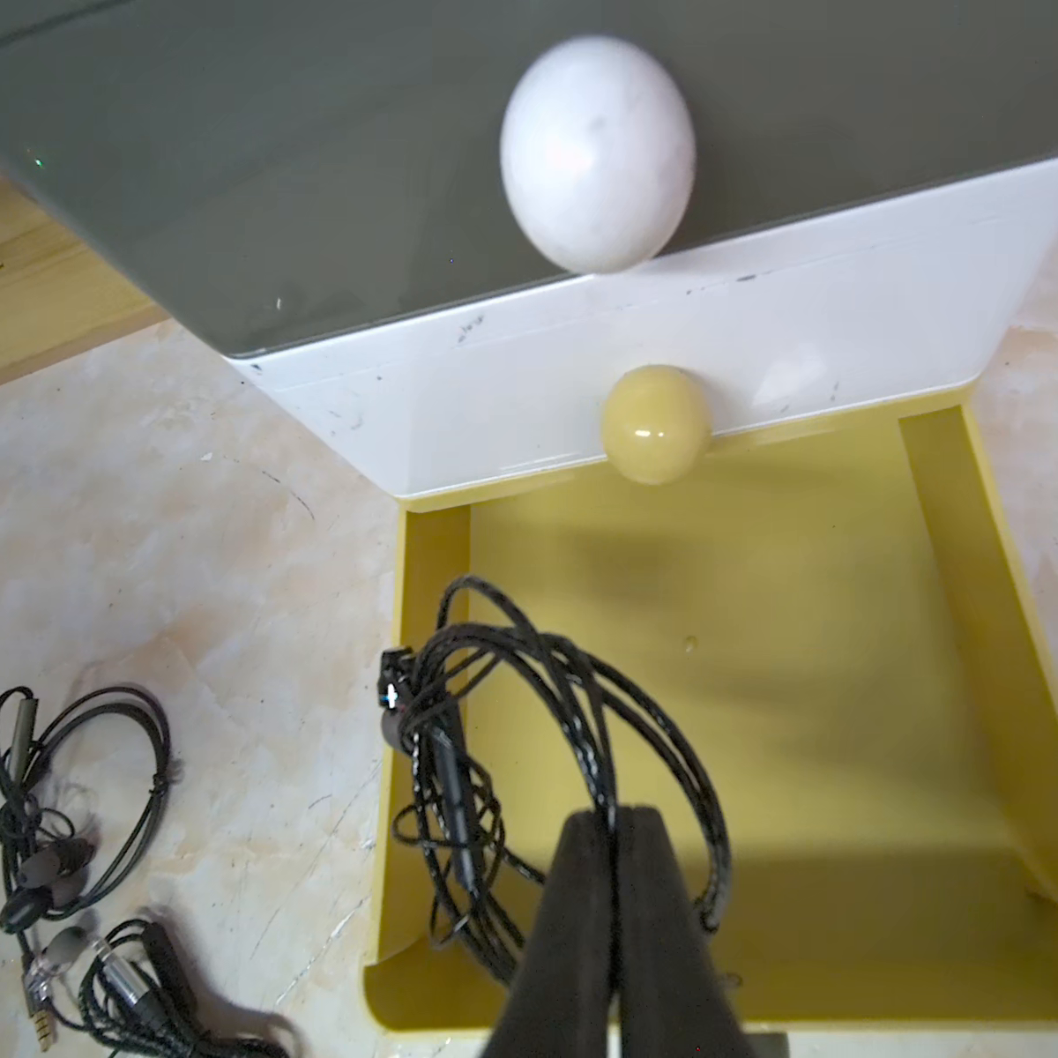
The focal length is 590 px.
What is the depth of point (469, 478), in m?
0.196
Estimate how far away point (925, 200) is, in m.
0.116
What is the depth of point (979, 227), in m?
0.124
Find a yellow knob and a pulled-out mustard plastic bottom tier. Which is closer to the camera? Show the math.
Yellow knob: pixel (657, 424), depth ≈ 14.6 cm
Pulled-out mustard plastic bottom tier: pixel (804, 597), depth ≈ 23.1 cm
Compare the depths: 14.6 < 23.1
Closer to the camera: yellow knob
